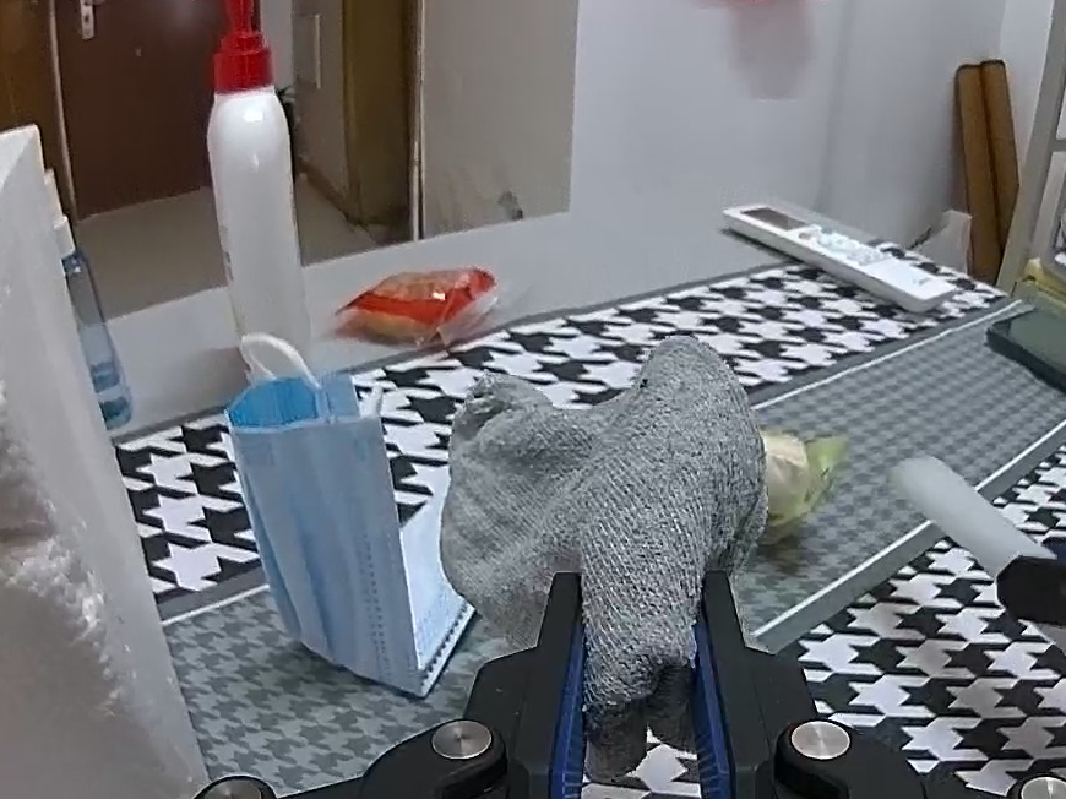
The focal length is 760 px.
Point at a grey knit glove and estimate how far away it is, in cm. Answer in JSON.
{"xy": [641, 489], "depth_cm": 11.7}
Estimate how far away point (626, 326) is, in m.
0.426
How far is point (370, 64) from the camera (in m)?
2.445
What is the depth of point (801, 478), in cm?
25.5
